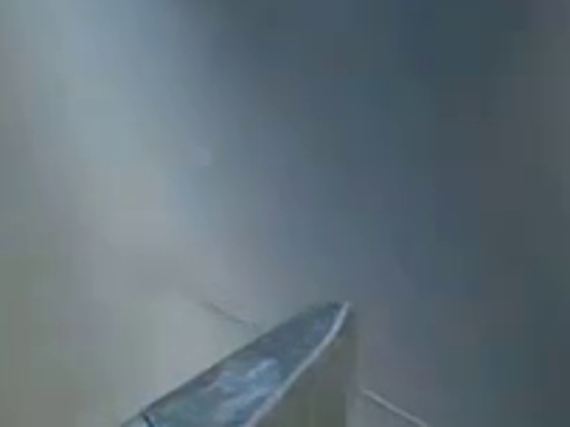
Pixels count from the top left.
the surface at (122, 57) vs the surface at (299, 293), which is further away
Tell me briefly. That's the surface at (122, 57).
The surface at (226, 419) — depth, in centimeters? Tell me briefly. It's roughly 7.7 centimetres from the lens.
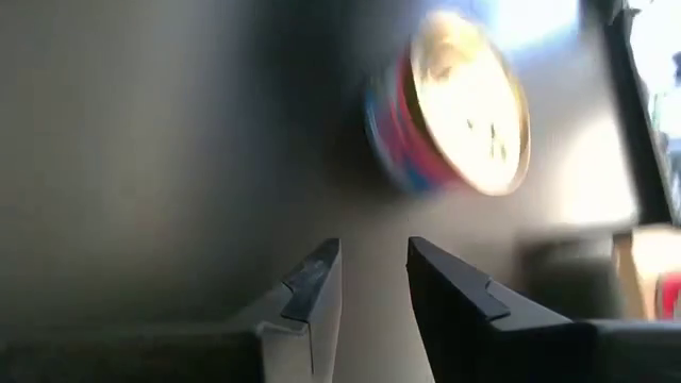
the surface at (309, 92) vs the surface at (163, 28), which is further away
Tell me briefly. That's the surface at (309, 92).
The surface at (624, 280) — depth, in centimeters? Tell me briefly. It's roughly 23.1 centimetres from the lens.
